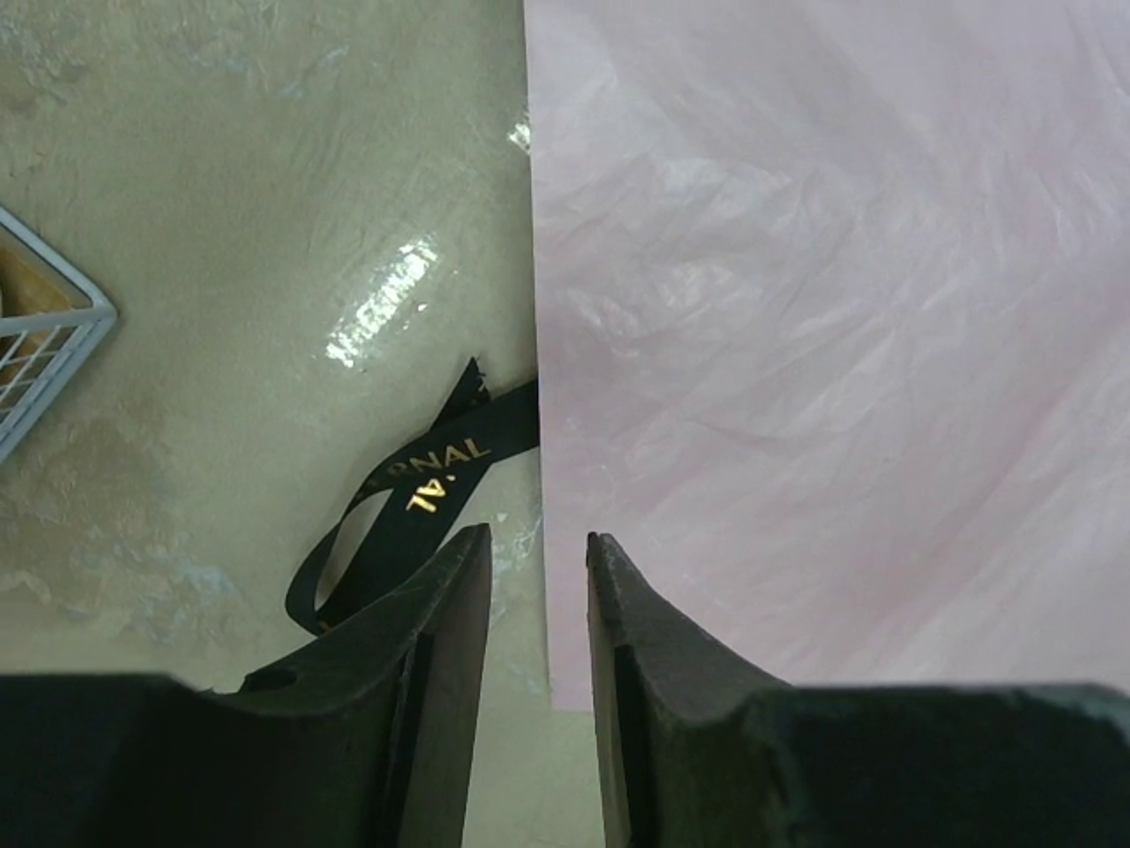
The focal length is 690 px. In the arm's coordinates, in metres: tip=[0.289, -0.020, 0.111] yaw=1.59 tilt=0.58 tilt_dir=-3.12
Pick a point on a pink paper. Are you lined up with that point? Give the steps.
Pink paper: pixel (834, 221)
Going straight down, the gripper lands at: (550, 436)
Error right in the image: about 0.088 m
Error up in the image: about 0.069 m
Image right, in the arm's axes = (cos(yaw), sin(yaw)) = (cos(1.59), sin(1.59)) = (-0.019, 1.000)
Image up, in the arm's axes = (-sin(yaw), cos(yaw)) = (-1.000, -0.019)
Move = error right * image right + error up * image up = 0.088 * (-0.019, 1.000) + 0.069 * (-1.000, -0.019) = (-0.071, 0.087) m
Goal = tip + move = (0.289, -0.020) + (-0.071, 0.087) = (0.218, 0.067) m
Length of the move = sqrt((-0.071)^2 + 0.087^2) = 0.112 m
Lined up (within 0.02 m)? 0.112 >= 0.02, so no
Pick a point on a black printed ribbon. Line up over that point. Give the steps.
Black printed ribbon: pixel (433, 476)
Going straight down, the gripper lands at: (550, 436)
Error right in the image: about -0.042 m
Error up in the image: about -0.018 m
Image right, in the arm's axes = (cos(yaw), sin(yaw)) = (cos(1.59), sin(1.59)) = (-0.019, 1.000)
Image up, in the arm's axes = (-sin(yaw), cos(yaw)) = (-1.000, -0.019)
Move = error right * image right + error up * image up = -0.042 * (-0.019, 1.000) + (-0.018) * (-1.000, -0.019) = (0.019, -0.042) m
Goal = tip + move = (0.289, -0.020) + (0.019, -0.042) = (0.308, -0.062) m
Length of the move = sqrt(0.019^2 + (-0.042)^2) = 0.046 m
Lined up before moving (within 0.02 m)? 0.046 >= 0.02, so no
